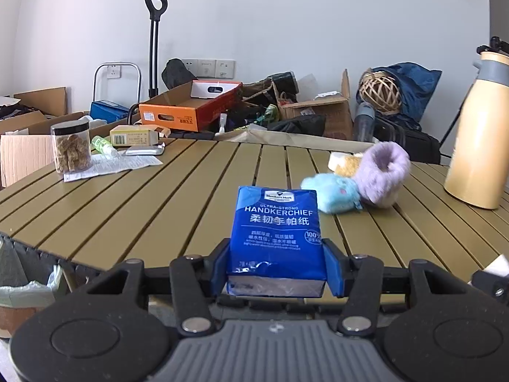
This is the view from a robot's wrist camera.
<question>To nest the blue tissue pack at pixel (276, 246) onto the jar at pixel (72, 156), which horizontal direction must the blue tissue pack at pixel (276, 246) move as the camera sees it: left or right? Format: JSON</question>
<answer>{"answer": "left"}</answer>
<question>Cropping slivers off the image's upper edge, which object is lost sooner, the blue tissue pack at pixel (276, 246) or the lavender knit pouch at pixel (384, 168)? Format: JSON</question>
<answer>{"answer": "the lavender knit pouch"}</answer>
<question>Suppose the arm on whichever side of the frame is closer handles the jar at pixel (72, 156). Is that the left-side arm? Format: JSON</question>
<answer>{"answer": "yes"}</answer>
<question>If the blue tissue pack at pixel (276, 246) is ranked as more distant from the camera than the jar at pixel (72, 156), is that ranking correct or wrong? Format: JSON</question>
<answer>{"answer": "wrong"}</answer>
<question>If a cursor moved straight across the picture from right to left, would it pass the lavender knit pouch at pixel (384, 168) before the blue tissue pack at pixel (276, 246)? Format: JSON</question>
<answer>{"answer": "yes"}</answer>
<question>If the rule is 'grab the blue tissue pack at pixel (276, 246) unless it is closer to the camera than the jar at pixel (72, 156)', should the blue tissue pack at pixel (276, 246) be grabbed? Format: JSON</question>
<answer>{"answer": "no"}</answer>
